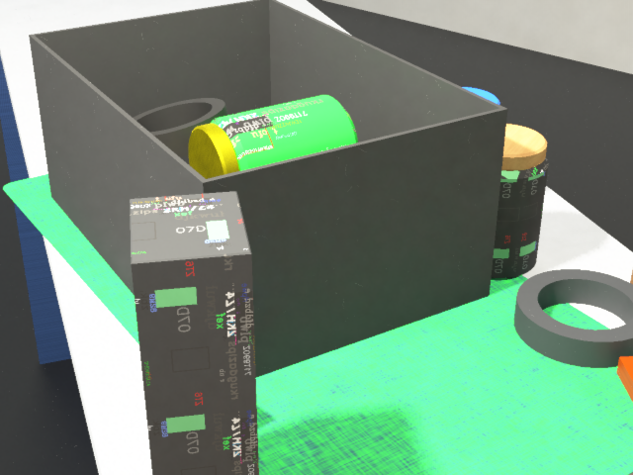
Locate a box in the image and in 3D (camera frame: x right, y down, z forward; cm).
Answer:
(196, 332), at (-6.3, 5.0, 51.9)

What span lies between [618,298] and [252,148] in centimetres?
32.4

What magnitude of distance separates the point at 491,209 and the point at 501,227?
0.040 metres

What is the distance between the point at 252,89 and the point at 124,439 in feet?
1.656

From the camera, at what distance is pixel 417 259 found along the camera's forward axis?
2.570ft

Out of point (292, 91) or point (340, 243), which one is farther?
point (292, 91)

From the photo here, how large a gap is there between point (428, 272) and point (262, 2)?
15.73 inches

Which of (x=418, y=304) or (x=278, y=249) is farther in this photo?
(x=418, y=304)

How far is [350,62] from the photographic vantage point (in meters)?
0.939

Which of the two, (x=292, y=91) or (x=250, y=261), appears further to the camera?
(x=292, y=91)

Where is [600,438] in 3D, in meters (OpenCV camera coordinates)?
(0.196, 0.139, 0.684)

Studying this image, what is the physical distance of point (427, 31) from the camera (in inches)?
171.57

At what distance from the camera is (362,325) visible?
2.562 ft

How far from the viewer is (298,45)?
101.8 centimetres

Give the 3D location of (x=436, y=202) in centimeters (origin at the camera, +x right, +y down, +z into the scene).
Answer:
(9.3, -2.7, 76.8)

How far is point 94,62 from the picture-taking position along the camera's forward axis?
3.198 ft

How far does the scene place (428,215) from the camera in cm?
76.9

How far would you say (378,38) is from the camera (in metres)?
4.267
